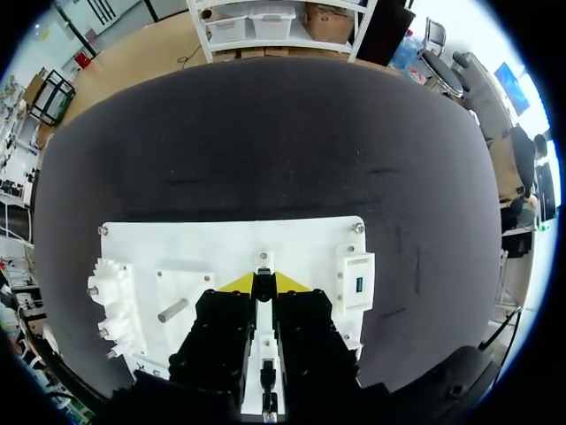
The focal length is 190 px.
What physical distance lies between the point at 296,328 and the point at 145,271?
0.167 m

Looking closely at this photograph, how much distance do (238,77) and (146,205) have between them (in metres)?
0.189

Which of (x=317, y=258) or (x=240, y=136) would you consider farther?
(x=240, y=136)

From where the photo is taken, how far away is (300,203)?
0.171m

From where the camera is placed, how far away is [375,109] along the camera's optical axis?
18.9 cm

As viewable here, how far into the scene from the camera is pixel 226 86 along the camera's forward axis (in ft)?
0.629

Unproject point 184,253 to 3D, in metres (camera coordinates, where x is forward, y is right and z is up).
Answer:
(0.155, -0.081, -0.043)

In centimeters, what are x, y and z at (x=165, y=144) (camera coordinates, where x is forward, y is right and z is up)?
(18.0, -12.1, 7.1)

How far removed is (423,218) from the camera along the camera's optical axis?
16.9cm

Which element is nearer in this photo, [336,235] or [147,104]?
[336,235]

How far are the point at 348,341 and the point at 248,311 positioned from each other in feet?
0.454

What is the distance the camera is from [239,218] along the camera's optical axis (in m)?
0.168

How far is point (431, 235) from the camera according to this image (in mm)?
166

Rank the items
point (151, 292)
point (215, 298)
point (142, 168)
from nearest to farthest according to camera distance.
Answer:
point (215, 298), point (151, 292), point (142, 168)

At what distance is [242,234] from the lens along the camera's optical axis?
0.520 feet

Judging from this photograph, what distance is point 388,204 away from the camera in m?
0.171

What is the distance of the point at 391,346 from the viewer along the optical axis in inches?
5.74

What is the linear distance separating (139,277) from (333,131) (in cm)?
26.0

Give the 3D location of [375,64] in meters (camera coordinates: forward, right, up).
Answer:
(0.974, 0.801, 1.115)

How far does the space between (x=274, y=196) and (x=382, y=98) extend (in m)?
0.204

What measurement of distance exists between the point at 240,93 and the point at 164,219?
0.165m

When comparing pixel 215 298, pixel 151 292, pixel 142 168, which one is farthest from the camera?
pixel 142 168
